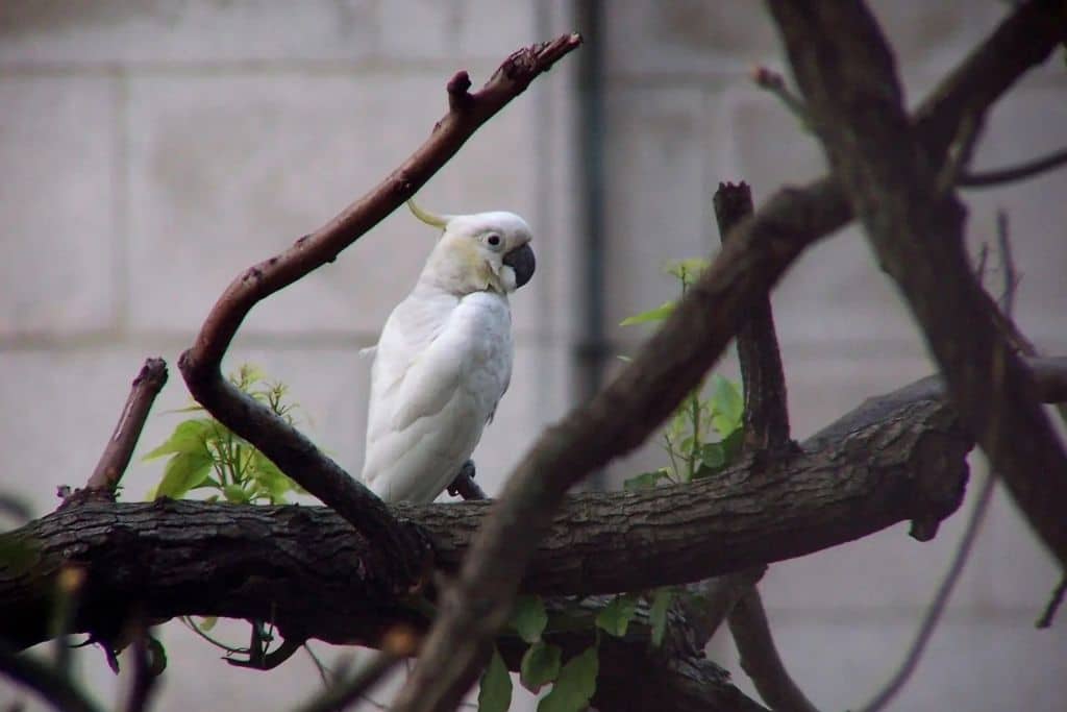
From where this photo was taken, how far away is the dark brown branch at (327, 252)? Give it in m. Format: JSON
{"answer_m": 1.35}
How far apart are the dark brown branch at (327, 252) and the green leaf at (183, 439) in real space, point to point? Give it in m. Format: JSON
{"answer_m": 0.39}
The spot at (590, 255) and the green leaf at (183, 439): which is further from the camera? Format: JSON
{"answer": "spot at (590, 255)"}
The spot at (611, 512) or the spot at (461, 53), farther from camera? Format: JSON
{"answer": "spot at (461, 53)"}
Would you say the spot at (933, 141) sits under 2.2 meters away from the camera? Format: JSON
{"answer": true}
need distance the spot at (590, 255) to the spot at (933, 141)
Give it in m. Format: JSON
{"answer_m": 1.35}
